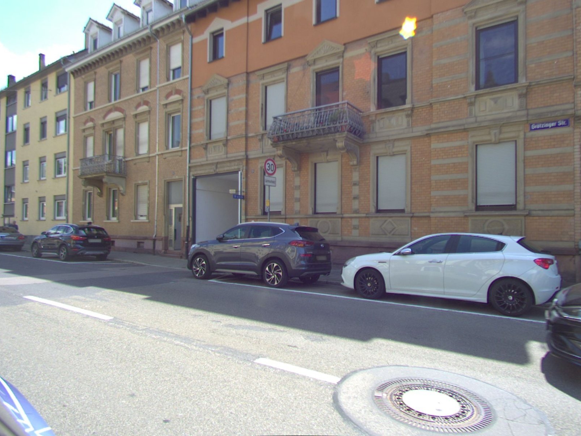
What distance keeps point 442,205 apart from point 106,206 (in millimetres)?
18340

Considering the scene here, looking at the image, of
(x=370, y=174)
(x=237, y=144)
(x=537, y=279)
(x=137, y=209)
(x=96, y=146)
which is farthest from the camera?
(x=96, y=146)

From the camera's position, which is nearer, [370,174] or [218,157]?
[370,174]

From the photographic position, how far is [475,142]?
9.90m

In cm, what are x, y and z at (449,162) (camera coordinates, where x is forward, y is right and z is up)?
(1029, 458, 154)

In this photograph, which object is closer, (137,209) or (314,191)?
(314,191)

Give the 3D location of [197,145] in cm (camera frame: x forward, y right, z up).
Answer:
(1648, -418, 318)

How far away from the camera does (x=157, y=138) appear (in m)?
18.2

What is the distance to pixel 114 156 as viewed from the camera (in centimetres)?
2076

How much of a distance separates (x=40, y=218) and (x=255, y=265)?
78.9 ft

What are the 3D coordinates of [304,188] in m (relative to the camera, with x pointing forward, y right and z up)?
(13.30, 0.52, 1.05)

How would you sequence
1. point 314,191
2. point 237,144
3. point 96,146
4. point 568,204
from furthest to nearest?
point 96,146
point 237,144
point 314,191
point 568,204

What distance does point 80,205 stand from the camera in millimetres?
22811

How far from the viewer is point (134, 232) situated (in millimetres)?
19408

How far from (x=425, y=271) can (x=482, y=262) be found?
1023mm

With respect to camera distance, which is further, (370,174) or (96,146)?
(96,146)

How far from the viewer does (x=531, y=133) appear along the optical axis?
9112 mm

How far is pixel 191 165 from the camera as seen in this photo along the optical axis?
16.6 metres

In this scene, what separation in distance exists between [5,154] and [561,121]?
3699cm

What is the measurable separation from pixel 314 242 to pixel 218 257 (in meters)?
2.84

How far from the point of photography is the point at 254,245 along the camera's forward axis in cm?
946

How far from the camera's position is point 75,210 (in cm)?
2316

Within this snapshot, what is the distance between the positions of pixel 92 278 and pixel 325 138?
780 cm
